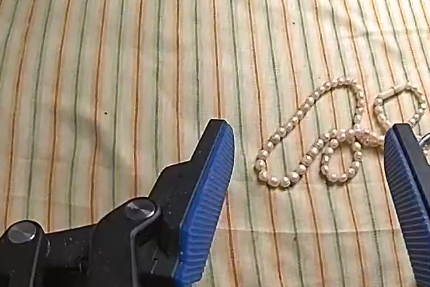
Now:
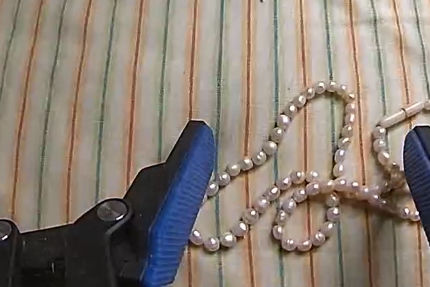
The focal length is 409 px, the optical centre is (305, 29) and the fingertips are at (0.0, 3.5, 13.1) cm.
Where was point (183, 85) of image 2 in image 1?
[252, 77]
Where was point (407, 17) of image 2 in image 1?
[388, 31]
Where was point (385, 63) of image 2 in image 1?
[376, 61]
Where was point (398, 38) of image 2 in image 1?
[383, 45]
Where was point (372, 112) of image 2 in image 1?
[372, 90]
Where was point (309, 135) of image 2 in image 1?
[336, 107]
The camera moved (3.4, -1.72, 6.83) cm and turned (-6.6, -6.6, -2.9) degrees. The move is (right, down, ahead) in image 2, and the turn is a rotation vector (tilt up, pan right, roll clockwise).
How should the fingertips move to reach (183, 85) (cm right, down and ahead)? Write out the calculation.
Match in image 1: (252, 77)
Lens distortion: small
Corrected for the turn = (252, 77) rotated by (6.6, 6.6, 2.9) degrees = (298, 28)
Disparity in x = 298 - 183 = 115 px
Pixels from centre = 298 - 305 = -7 px
Depth = (focal length * move right - pixels from centre * move ahead) / disparity = (409 * 3.4 - (-7) * 6.83) / 115 = (1390.6 - (-47.81)) / 115 = 1438.41 / 115 = 12.5 cm
Right of the camera ≈ -3.9 cm
Down from the camera ≈ 1.8 cm
From the fingertips = (right, down, depth) - fingertips = (-3.9, 1.8, 12.5) - (0.0, 3.5, 13.1) = (-3.9, -1.7, -0.6) cm
If I closed now, would that point be between the fingertips? maybe
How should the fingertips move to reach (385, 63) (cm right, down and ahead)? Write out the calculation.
Match in image 1: (376, 61)
Lens distortion: small
Corrected for the turn = (376, 61) rotated by (6.6, 6.6, 2.9) degrees = (425, 19)
Disparity in y = 19 - 63 = -44 px
Pixels from centre = 19 - 29 = -10 px
Depth = (focal length * move down - pixels from centre * move ahead) / disparity = (409 * (-1.72) - (-10) * 6.83) / (-44) = (-703.48 - (-68.3)) / (-44) = -635.18 / (-44) = 14.4 cm
Right of the camera = (x - centre x) * depth / focal length = (385 - 305) * 14.4 / 409 = 2.8 cm
Down from the camera = (y - centre y) * depth / focal length = (63 - 29) * 14.4 / 409 = 1.2 cm
From the fingertips = (right, down, depth) - fingertips = (2.8, 1.2, 14.4) - (0.0, 3.5, 13.1) = (2.8, -2.3, 1.3) cm
If I closed now, would that point be between the fingertips? no
